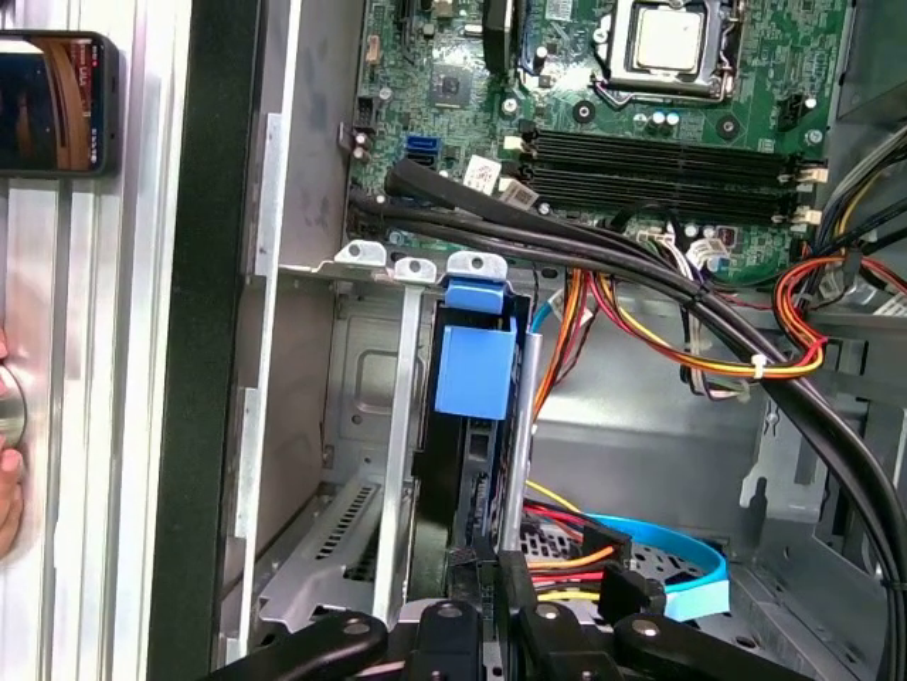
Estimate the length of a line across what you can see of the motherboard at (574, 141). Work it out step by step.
Real size ≈ 24.1 cm
Edge pixels: (356, 141), (824, 141)
Size in pixels = 824 - 356 = 468 px
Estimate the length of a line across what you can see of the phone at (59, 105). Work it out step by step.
Real size ≈ 7.9 cm
Edge pixels: (59, 31), (59, 176)
Size in pixels = 176 - 31 = 145 px
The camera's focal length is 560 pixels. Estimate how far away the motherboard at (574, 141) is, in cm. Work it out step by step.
Distance from the camera = focal length * real size / size in pixels = 560 * 24.1 / 468 = 28.8 cm
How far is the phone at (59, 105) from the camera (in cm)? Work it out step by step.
Distance from the camera = focal length * real size / size in pixels = 560 * 7.9 / 145 = 30.5 cm
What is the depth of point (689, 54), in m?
0.283
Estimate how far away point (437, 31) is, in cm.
29.4
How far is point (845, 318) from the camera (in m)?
0.247
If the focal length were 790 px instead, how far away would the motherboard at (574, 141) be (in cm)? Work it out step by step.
Distance from the camera = focal length * real size / size in pixels = 790 * 24.1 / 468 = 40.7 cm
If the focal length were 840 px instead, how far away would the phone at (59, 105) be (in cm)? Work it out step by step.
Distance from the camera = focal length * real size / size in pixels = 840 * 7.9 / 145 = 45.8 cm
